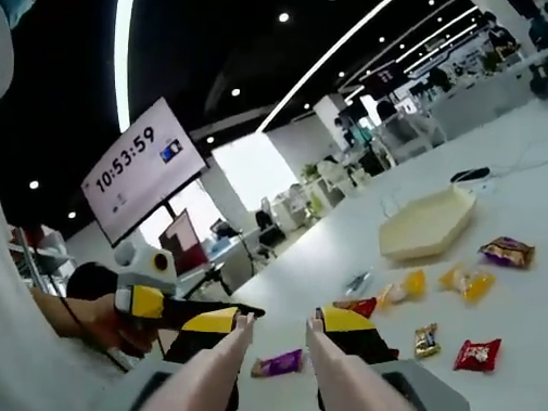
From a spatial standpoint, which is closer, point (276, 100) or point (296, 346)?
point (296, 346)

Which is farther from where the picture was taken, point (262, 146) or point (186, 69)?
point (262, 146)

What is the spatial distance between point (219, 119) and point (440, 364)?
15.610 feet

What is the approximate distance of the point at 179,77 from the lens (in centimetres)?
261.4

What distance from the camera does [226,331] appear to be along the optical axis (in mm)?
79

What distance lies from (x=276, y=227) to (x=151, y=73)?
8.079 feet

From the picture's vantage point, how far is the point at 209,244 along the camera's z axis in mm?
2780

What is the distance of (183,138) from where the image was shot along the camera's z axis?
2.505 feet

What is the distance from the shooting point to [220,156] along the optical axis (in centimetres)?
528.9

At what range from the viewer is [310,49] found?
3495 millimetres

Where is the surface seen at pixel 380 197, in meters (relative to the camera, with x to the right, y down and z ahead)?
(0.379, -0.026, 0.759)

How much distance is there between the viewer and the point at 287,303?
0.467 meters

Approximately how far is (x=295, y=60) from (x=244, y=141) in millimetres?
2430

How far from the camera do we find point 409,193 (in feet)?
1.957

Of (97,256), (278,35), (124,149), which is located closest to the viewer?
(124,149)

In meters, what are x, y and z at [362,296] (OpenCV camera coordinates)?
(0.142, 0.147, 0.329)

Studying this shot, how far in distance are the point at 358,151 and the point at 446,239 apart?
4.216 m

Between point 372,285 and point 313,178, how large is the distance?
408.3 centimetres

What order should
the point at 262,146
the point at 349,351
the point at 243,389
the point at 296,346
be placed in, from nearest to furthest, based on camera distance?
1. the point at 349,351
2. the point at 243,389
3. the point at 296,346
4. the point at 262,146

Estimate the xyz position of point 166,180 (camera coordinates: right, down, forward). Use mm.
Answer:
(-403, -92, 791)

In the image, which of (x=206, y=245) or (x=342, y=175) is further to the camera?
(x=342, y=175)

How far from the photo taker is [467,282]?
0.178 meters

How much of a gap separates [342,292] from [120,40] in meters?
2.029
